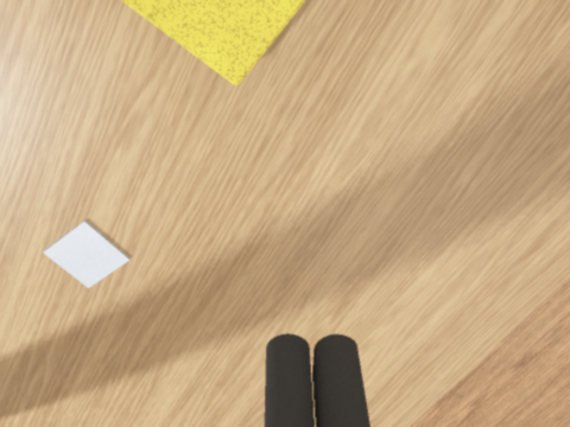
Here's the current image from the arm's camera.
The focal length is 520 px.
In this image, is the tile at column 87, row 254 over 0.5 m away from the camera? No.
What is the distance between the tile at column 87, row 254 and the spot at column 349, row 95, measured point to point? In meters, please. 0.238 m.
For the spot at column 213, row 386 and the spot at column 349, row 95, how much farther from the camera is the first? In meters, please. 0.154 m.
Find the distance between the spot at column 245, row 266 and the camera. In meters, please. 0.430 m.
Is distance camera to the spot at column 290, row 14 smaller than 0.2 m? No.
